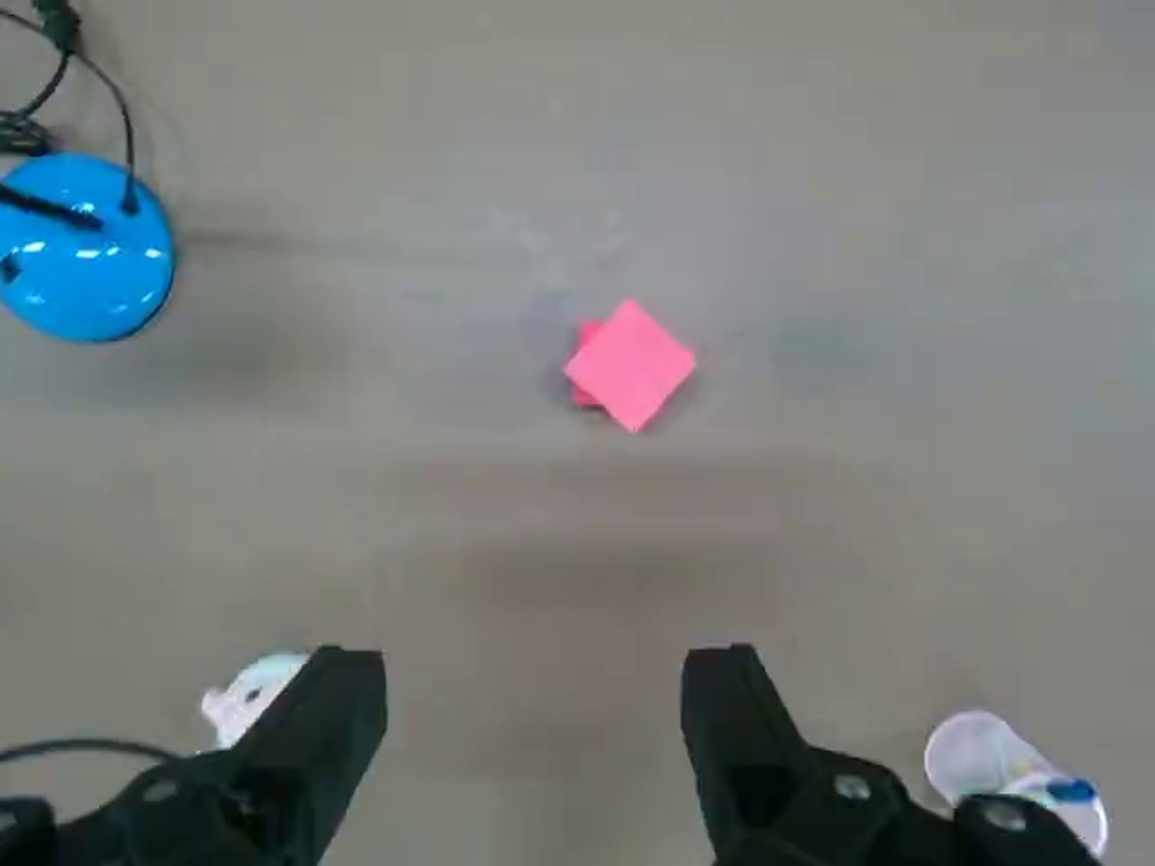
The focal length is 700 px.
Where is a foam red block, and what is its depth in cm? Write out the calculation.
Position in the image: (632, 365)
Edges: (599, 403), (662, 329)
Span in the image = sqrt((662 - 599)^2 + (403 - 329)^2) = 97 px
Physical span: about 6.0 cm
Distance from the camera = focal length * physical span / span in the image = 700 * 6.0 / 97 = 43.3 cm
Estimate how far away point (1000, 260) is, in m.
0.55
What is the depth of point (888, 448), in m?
0.57
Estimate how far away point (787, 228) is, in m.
0.54
